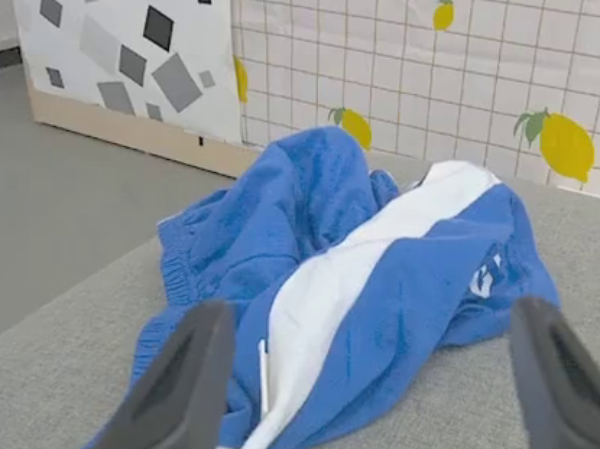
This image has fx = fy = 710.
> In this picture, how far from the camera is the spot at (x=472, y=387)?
0.310m
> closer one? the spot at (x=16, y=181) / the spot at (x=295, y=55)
the spot at (x=295, y=55)
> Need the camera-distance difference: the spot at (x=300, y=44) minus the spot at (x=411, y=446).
0.870m
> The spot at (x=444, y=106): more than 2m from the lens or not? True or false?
false
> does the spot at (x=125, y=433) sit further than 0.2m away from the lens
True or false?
false
